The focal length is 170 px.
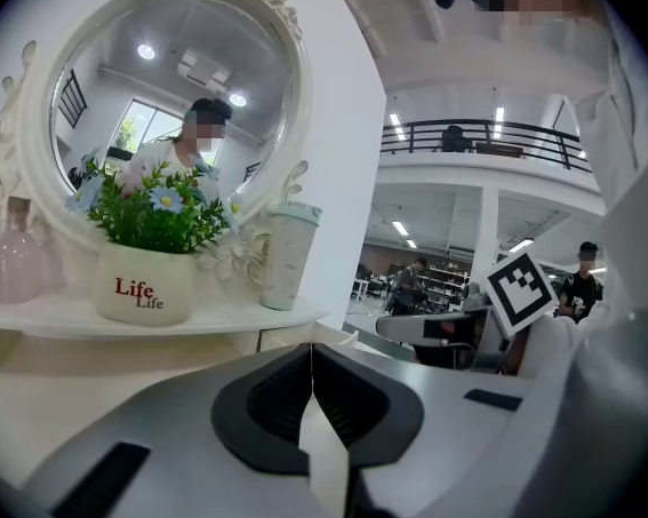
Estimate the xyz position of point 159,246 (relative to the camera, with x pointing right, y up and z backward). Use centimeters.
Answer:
(-17.0, 1.4, -13.5)

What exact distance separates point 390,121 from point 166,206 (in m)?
4.08

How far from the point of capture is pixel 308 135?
0.39m

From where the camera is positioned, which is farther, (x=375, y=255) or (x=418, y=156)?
(x=375, y=255)

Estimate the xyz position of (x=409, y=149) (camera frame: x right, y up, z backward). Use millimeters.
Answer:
(1442, 1814, -2448)

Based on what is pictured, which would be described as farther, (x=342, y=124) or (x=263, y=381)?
(x=342, y=124)

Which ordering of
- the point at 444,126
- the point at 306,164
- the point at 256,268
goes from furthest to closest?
the point at 444,126 > the point at 306,164 > the point at 256,268

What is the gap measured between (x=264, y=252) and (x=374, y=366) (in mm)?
293

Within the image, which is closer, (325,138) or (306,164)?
(306,164)

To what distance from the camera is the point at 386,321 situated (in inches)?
7.80

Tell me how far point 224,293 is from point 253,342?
0.362 ft

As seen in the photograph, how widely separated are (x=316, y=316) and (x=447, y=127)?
11.674 feet

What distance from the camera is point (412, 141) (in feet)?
7.99

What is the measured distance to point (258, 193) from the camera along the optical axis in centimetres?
30.0

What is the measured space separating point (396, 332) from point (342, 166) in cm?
52.9

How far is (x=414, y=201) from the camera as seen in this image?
2902mm

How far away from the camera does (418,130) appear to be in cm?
239.2

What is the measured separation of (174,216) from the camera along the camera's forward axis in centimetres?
12.6

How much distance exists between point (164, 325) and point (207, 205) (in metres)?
0.14

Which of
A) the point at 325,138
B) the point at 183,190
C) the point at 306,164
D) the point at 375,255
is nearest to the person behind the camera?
the point at 183,190

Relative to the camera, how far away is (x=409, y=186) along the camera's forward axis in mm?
2444

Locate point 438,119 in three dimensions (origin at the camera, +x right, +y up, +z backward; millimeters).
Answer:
(2067, 2465, -2282)

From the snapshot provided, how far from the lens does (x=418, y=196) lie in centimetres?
263.3
